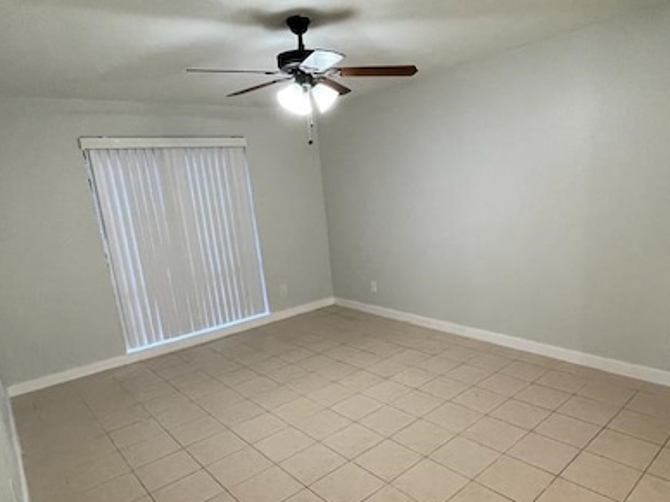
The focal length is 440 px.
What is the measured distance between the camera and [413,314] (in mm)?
4483

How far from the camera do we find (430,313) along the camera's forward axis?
429 centimetres

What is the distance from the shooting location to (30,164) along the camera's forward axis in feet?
12.0

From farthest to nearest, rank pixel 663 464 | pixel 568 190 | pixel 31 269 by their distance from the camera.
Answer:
pixel 31 269 → pixel 568 190 → pixel 663 464

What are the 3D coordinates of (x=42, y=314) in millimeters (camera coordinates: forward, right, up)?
(3722, -2388, -551)

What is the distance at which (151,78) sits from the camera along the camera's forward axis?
11.1ft

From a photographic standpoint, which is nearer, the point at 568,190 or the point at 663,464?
the point at 663,464

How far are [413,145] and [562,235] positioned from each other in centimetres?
161

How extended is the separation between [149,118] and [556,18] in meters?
3.34

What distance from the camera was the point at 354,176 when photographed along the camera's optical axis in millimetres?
4803

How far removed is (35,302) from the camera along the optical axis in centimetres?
370

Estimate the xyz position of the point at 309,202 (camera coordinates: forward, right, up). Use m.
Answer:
(5.23, -0.26, 0.54)

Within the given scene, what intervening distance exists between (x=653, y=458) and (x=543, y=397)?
743 millimetres

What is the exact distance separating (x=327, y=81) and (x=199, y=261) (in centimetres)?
254

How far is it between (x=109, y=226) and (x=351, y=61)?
2.49 meters

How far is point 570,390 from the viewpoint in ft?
9.13

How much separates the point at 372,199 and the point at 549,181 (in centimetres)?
190

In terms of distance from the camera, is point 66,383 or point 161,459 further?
point 66,383

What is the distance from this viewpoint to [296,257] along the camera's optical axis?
5142mm

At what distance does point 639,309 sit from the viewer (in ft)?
9.17

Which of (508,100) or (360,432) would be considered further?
(508,100)

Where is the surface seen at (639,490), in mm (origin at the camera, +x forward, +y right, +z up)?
(1835, 1420, -1117)

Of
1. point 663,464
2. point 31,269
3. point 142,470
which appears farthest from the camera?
point 31,269
